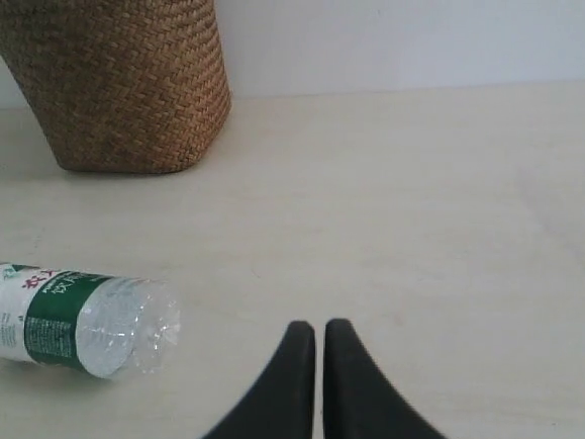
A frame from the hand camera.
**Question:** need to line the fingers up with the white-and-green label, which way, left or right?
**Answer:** left

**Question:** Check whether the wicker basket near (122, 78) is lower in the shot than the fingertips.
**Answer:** no

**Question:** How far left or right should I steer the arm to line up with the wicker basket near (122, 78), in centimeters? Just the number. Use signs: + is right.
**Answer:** -17.6

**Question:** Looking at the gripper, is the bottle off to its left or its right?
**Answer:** left

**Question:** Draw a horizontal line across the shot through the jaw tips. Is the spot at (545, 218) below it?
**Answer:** no

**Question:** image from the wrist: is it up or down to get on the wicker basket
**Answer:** up

